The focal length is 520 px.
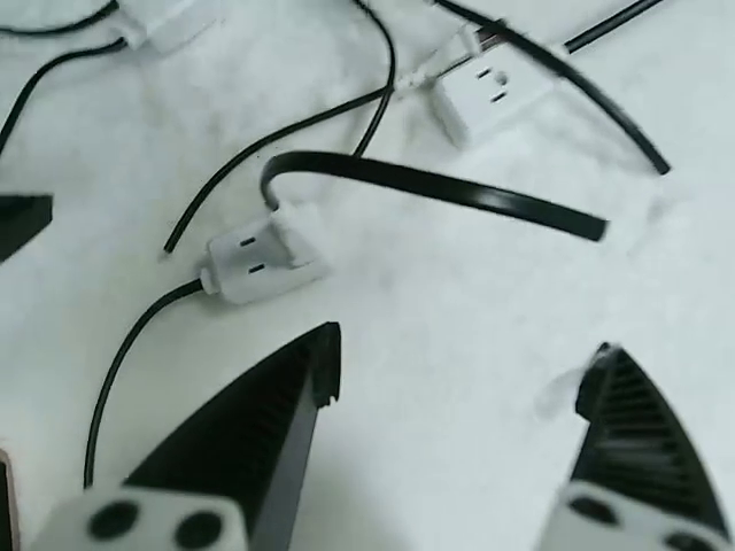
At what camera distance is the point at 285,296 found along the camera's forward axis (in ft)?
0.74

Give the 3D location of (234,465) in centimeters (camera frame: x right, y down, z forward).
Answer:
(-2.1, 3.2, 8.6)

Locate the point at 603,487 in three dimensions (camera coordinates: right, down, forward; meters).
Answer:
(0.037, 0.034, 0.081)

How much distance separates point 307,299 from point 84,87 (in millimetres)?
150

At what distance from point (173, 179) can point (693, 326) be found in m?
0.23

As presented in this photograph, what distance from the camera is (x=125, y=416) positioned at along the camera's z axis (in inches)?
8.67

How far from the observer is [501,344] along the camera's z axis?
214mm

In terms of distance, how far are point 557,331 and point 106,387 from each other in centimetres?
19.0

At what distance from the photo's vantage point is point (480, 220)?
0.22 m

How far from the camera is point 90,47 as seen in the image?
0.835 feet

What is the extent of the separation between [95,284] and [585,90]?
0.737 ft

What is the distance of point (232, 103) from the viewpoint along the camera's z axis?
0.24 meters

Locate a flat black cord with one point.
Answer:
(436,189)

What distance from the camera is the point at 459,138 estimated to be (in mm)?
221

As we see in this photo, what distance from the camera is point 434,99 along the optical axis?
228 millimetres
